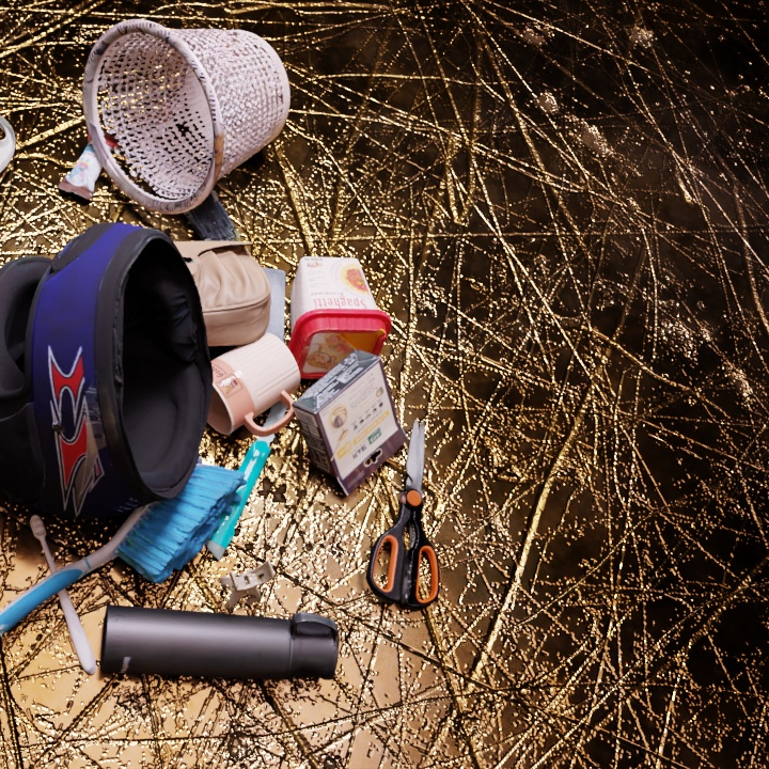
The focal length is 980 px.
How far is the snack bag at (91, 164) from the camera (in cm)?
125.3
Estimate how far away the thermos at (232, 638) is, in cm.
101.7
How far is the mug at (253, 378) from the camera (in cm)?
113.5
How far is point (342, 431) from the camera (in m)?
1.115
